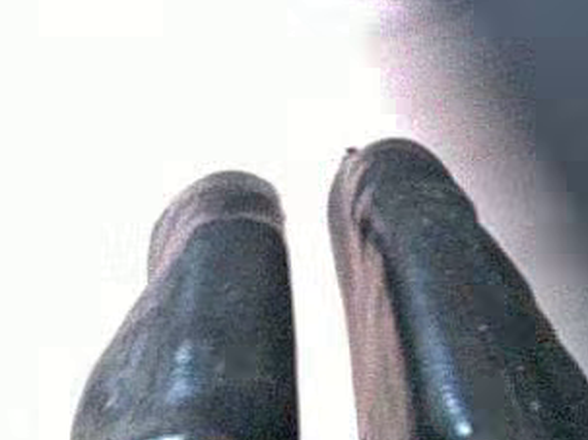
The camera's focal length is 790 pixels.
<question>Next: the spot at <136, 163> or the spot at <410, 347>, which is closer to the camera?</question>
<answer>the spot at <410, 347></answer>
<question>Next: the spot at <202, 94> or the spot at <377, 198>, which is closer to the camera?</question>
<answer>the spot at <377, 198></answer>
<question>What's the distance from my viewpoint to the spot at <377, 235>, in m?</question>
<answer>approximately 0.074m</answer>
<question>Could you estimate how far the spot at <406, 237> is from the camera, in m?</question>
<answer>approximately 0.071m</answer>
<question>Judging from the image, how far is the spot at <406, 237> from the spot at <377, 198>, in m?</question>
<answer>approximately 0.009m</answer>
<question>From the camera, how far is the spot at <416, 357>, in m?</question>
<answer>approximately 0.060m</answer>
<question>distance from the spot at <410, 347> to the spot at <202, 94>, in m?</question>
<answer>approximately 0.348m</answer>
